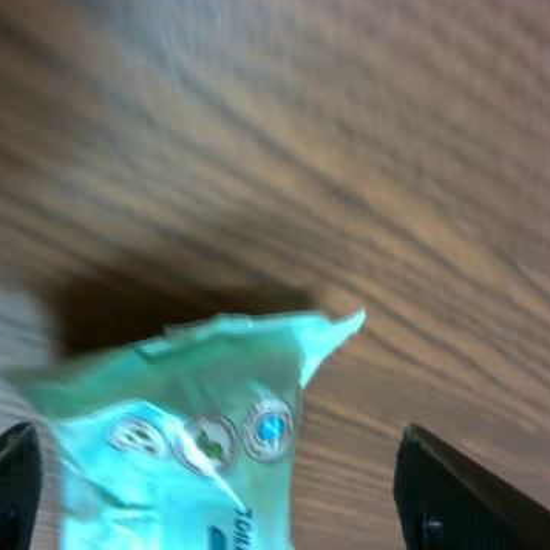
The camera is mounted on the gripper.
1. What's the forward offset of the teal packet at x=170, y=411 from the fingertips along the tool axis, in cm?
0.9 cm
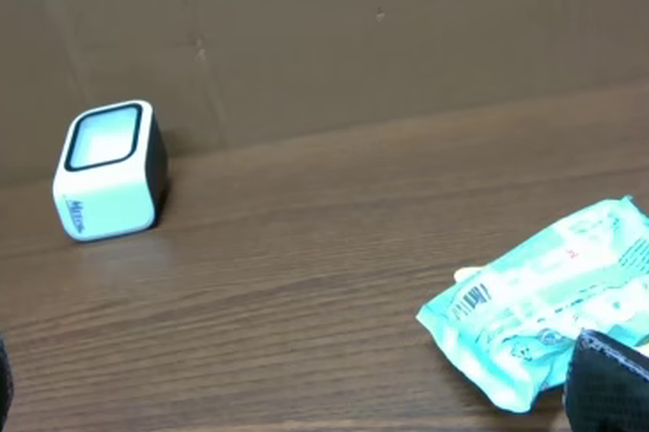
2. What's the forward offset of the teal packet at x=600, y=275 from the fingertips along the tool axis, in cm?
15.8 cm
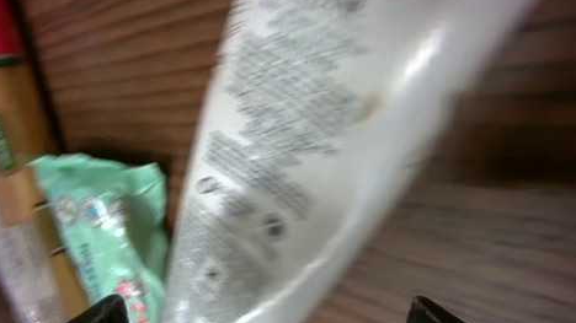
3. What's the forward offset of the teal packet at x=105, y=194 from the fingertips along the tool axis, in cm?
8.4 cm
